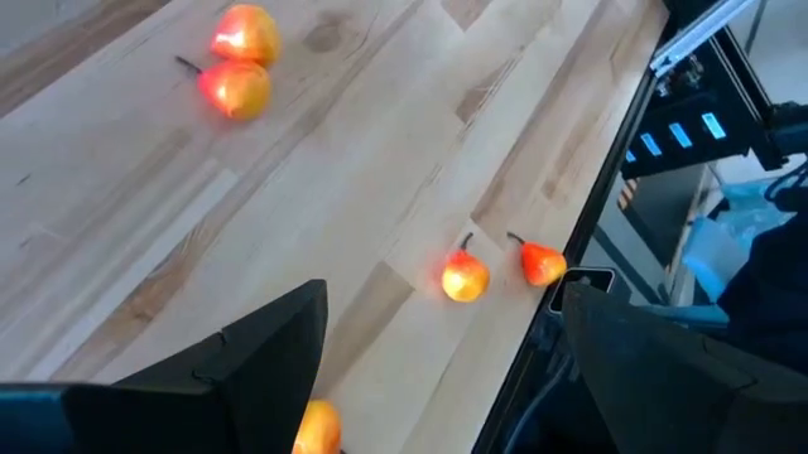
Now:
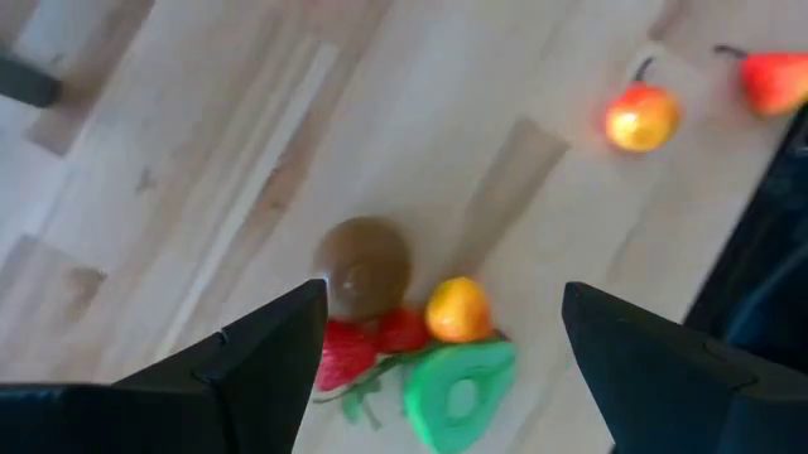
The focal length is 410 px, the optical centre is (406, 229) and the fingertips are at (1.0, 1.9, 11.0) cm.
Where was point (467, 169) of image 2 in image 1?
[336, 297]
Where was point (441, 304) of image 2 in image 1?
[304, 429]
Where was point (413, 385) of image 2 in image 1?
out of view
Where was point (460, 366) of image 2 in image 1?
out of view
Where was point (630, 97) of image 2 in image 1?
[457, 260]
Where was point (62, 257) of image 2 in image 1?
out of view
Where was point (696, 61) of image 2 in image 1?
[498, 240]
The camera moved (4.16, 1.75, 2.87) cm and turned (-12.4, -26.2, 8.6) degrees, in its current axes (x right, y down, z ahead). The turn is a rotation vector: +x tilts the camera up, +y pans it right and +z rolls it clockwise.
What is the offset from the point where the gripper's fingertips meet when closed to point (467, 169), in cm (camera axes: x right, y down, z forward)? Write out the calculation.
Match in image 1: (336, 297)
Lens distortion: small
Without the rotation = (336, 297) rotated by (12.4, 26.2, -8.6) degrees = (532, 202)
Parallax in x = 532 − 467 = 65 px
Pixels from centre = 532 − 406 = 126 px
Depth = (focal length × move right − pixels from centre × move ahead) ÷ parallax = (410 × 4.16 − 126 × 2.87) ÷ 65 = (1705.6 − 361.62) ÷ 65 = 1343.98 ÷ 65 = 20.7 cm
Right of the camera = (x − centre x) × depth ÷ focal length = (467 − 406) × 20.7 ÷ 410 = 3.1 cm
Down from the camera = (y − centre y) × depth ÷ focal length = (169 − 229) × 20.7 ÷ 410 = -3.0 cm
From the fingertips = (right, down, depth) − fingertips = (3.1, -3.0, 20.7) − (1.0, 1.9, 11.0) = (2.1, -4.9, 9.7) cm
Would the fingertips close on that exact spot? no
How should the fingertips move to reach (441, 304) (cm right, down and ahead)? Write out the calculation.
Match in image 1: (304, 429)
Lens distortion: small
Without the rotation = (304, 429) rotated by (12.4, 26.2, -8.6) degrees = (518, 326)
Parallax in x = 518 − 441 = 77 px
Pixels from centre = 518 − 406 = 112 px
Depth = (focal length × move right − pixels from centre × move ahead) ÷ parallax = (410 × 4.16 − 112 × 2.87) ÷ 77 = (1705.6 − 321.44) ÷ 77 = 1384.16 ÷ 77 = 18.0 cm
Right of the camera = (x − centre x) × depth ÷ focal length = (441 − 406) × 18.0 ÷ 410 = 1.5 cm
Down from the camera = (y − centre y) × depth ÷ focal length = (304 − 229) × 18.0 ÷ 410 = 3.3 cm
From the fingertips = (right, down, depth) − fingertips = (1.5, 3.3, 18.0) − (1.0, 1.9, 11.0) = (0.5, 1.4, 7.0) cm
Would the fingertips close on that exact spot? no
